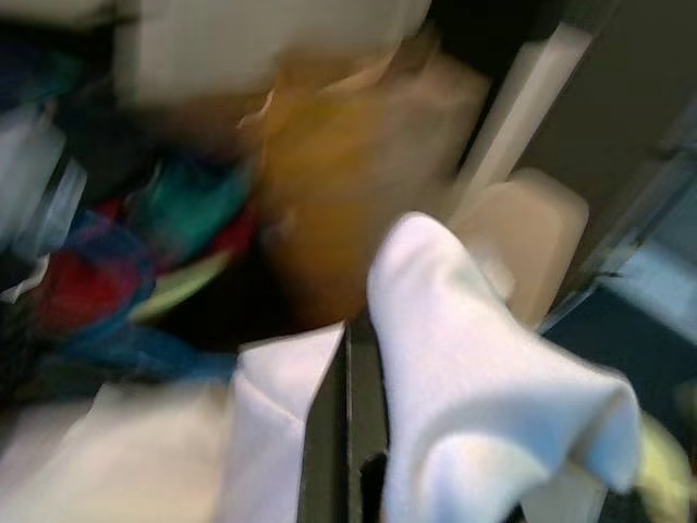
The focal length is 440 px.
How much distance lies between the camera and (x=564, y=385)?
6.6cm

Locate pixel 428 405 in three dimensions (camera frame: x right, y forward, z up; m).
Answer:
(0.012, 0.066, -0.023)

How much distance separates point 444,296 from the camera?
83 millimetres

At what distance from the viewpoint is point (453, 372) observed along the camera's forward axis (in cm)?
6.8

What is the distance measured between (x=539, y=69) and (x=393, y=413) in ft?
3.142

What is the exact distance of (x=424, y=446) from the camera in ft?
0.208

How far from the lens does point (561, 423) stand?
66 millimetres

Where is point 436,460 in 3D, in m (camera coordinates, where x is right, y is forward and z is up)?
(0.012, 0.062, -0.029)

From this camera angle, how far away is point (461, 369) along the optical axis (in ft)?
0.223

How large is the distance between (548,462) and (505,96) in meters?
0.913

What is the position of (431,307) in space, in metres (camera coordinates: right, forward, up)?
(0.016, 0.082, -0.010)

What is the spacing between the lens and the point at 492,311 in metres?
0.080

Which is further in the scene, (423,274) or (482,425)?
(423,274)

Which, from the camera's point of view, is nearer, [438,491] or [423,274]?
[438,491]

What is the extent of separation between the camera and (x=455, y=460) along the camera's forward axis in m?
0.061

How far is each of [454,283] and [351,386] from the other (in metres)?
0.030

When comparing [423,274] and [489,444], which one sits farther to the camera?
[423,274]

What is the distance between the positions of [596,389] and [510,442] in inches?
0.65

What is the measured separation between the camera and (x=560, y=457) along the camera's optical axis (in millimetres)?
66
